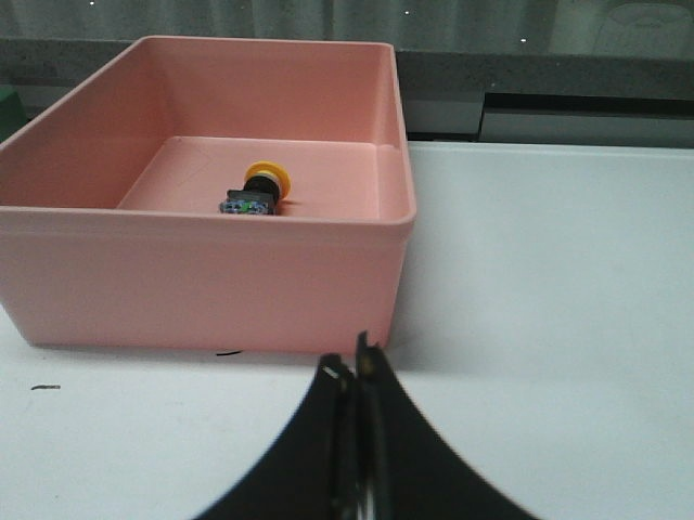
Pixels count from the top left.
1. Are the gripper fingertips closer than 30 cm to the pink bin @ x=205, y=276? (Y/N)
Y
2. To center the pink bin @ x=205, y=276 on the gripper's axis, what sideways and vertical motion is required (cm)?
left: 7.6 / down: 4.1
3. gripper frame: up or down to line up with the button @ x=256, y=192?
down
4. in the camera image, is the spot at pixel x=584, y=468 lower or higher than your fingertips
lower
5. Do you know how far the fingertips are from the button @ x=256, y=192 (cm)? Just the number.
30.5
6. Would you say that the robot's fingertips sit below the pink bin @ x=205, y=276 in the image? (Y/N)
Y
